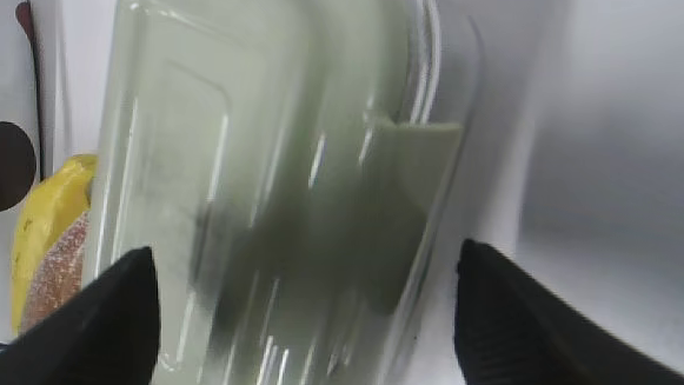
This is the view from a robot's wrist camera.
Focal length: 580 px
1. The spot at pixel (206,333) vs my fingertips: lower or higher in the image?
Lower
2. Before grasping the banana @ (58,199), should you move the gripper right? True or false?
False
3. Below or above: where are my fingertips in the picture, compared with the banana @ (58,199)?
Below
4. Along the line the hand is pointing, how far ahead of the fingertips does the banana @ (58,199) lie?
0.163 metres
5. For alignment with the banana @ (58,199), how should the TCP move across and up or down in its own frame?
0.122 metres left, 0.065 metres down
